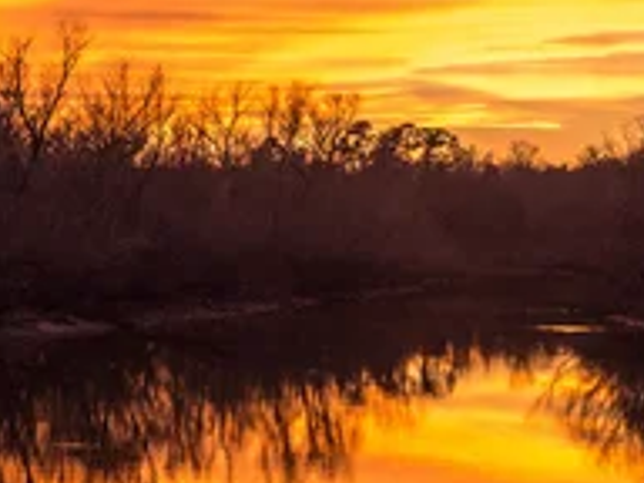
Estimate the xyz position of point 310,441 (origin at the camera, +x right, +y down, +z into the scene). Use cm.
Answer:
(-25, 439, 3596)

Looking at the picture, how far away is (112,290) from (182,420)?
3416cm

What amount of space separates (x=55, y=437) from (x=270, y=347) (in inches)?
1034

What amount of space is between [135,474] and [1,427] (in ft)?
22.8

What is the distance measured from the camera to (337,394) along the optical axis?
45.5 m

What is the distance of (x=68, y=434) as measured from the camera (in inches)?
1399

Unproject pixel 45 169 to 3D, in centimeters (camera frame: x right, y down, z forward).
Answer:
(-1311, -342, 7809)

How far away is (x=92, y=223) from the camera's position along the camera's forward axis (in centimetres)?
7202

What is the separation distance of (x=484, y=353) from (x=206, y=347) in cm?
1031

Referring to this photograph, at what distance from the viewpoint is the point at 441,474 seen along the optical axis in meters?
31.2

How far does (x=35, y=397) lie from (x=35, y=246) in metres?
24.0

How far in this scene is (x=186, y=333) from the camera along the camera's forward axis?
67.6 m

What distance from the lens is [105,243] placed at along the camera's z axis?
71109 millimetres

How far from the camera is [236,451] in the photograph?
34.0 meters

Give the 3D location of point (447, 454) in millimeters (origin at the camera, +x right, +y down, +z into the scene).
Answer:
(2644, 4472, 34186)

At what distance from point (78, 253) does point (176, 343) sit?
8.66 m

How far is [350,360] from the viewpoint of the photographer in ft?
184

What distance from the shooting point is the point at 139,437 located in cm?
3529
